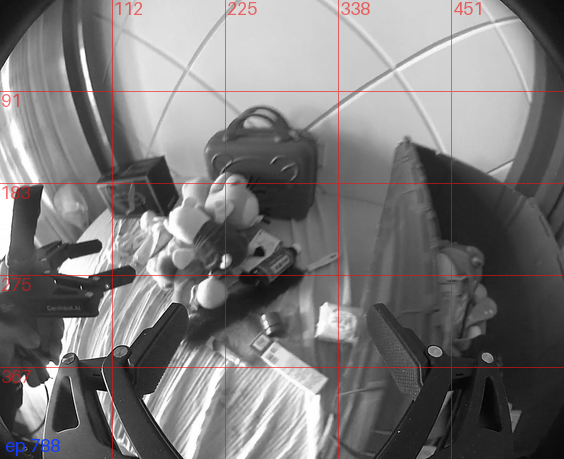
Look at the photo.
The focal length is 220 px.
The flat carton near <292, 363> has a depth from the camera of twelve inches.
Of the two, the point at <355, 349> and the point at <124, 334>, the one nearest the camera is the point at <355, 349>.
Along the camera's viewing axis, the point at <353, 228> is twenty-three inches out.
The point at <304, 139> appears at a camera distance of nineteen inches.
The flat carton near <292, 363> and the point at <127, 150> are forty-three inches apart.
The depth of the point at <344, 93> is eighteen inches.
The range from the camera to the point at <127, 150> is thirty-one inches.
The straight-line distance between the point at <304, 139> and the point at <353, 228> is eleven inches.
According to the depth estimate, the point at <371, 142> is twenty-one inches from the camera.
